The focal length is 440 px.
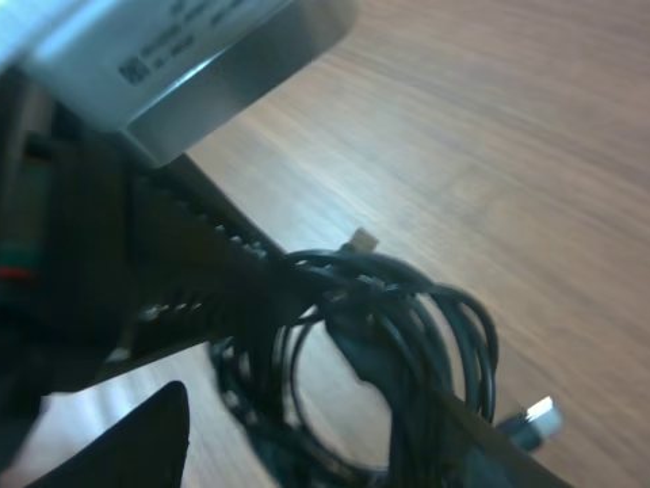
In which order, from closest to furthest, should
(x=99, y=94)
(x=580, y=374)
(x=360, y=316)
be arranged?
(x=99, y=94) < (x=360, y=316) < (x=580, y=374)

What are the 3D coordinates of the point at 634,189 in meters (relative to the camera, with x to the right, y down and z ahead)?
(0.223, -0.040, 0.323)

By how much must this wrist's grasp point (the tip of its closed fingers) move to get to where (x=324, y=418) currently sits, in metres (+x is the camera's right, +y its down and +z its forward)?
(0.003, 0.082, 0.200)

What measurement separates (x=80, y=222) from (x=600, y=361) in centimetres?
29.7

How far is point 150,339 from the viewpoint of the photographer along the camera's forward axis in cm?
11.7

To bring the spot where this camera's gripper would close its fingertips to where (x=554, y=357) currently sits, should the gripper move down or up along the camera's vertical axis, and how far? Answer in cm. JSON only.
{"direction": "down", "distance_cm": 3.6}

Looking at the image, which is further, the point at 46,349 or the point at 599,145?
the point at 599,145

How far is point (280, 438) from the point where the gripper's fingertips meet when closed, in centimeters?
7.2

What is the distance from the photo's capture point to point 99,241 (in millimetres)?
79

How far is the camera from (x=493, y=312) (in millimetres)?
303

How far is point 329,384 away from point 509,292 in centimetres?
14.0

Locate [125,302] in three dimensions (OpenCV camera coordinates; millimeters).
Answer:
(-37, 11, 79)

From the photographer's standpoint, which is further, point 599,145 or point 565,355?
point 599,145

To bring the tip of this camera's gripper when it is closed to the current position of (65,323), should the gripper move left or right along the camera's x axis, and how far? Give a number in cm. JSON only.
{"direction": "left", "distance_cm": 3.7}

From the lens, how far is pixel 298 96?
1.539 feet

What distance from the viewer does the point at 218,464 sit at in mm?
296

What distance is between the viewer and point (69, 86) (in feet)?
0.194

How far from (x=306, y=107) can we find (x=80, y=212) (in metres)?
0.402

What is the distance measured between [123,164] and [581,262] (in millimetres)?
306

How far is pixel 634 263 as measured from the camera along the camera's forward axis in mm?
296

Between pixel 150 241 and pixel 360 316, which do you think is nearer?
pixel 150 241

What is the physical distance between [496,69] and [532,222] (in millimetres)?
173

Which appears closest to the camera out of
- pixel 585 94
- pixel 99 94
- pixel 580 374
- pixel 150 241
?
pixel 99 94

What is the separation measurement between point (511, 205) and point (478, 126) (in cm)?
8.7

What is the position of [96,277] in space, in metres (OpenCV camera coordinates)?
(-0.040, 0.006, 0.076)

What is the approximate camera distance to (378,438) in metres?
0.280

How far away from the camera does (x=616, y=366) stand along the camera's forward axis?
0.269m
